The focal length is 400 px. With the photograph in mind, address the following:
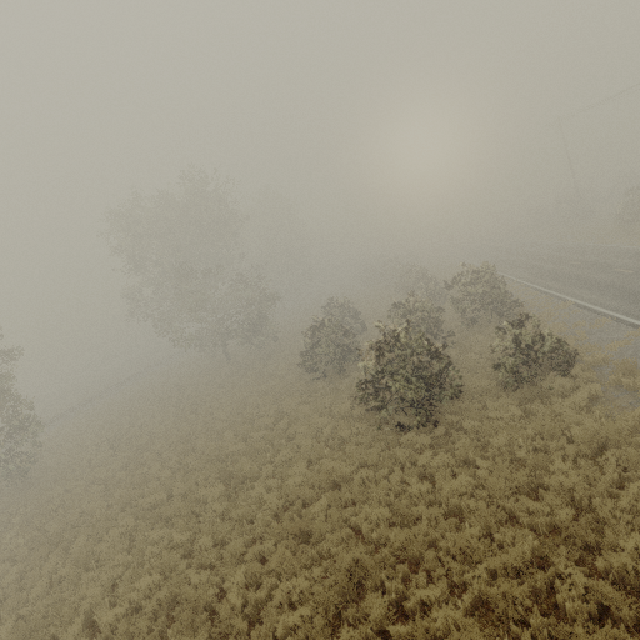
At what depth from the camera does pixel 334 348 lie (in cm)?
2218

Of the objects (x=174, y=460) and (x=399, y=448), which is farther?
(x=174, y=460)

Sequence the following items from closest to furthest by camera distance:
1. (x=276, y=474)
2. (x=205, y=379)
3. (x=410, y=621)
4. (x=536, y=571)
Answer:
(x=410, y=621)
(x=536, y=571)
(x=276, y=474)
(x=205, y=379)

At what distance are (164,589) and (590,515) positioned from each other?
9973 millimetres

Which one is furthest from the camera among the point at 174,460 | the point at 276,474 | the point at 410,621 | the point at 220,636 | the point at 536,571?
the point at 174,460

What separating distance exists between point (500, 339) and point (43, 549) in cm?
1807

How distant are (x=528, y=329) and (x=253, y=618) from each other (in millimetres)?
11658

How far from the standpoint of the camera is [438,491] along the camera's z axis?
11026 mm

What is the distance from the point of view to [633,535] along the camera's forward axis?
7.84 metres

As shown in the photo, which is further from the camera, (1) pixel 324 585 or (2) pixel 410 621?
(1) pixel 324 585

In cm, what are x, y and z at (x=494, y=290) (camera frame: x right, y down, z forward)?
(901, -159, 2115)

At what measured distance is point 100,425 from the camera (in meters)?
30.3

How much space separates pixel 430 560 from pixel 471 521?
1.31 meters

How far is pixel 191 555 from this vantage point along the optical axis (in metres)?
12.1

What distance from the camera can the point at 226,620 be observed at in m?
9.09

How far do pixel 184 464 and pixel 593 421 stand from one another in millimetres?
15178

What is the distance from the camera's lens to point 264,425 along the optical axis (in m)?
19.5

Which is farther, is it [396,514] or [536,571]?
[396,514]

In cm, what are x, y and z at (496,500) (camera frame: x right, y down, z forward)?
(419, 428, 1007)

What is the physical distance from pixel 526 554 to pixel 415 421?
19.6 feet

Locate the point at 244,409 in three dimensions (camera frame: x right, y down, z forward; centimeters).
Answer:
(-449, 516, 2362)

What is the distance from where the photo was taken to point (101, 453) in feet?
78.7
